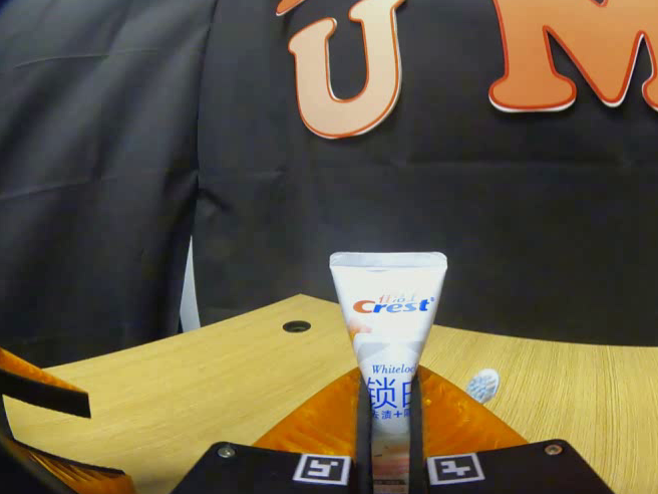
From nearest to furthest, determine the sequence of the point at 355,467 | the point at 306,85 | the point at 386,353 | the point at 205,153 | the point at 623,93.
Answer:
the point at 355,467 → the point at 386,353 → the point at 623,93 → the point at 306,85 → the point at 205,153

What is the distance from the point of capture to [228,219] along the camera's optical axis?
0.787 meters

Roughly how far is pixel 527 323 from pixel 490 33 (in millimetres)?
478

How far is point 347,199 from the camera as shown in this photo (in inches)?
22.65

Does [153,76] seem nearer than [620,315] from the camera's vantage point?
No

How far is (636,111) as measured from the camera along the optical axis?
0.756 feet

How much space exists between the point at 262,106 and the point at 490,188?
0.510 metres

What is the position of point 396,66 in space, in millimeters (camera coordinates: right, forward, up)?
(94, 436, 318)

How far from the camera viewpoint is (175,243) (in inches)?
30.65

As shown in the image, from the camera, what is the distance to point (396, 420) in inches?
4.69

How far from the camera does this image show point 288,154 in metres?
0.643

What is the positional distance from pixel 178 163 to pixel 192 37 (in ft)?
1.296

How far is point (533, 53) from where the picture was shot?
0.293 m

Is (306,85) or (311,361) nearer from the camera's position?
(311,361)

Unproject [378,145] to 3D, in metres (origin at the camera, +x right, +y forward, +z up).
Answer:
(0.076, 0.503, 0.186)

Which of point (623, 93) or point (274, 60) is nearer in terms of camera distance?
point (623, 93)

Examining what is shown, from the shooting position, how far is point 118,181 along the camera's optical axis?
25.85 inches

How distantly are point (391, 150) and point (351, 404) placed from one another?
17.85 inches

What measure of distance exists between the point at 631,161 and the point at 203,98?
0.889 meters

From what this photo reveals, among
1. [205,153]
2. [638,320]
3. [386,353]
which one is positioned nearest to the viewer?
[386,353]

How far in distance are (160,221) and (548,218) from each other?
2.582 feet

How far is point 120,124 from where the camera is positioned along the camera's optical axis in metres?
0.628

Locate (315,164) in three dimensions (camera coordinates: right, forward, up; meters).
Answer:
(-0.028, 0.601, 0.175)
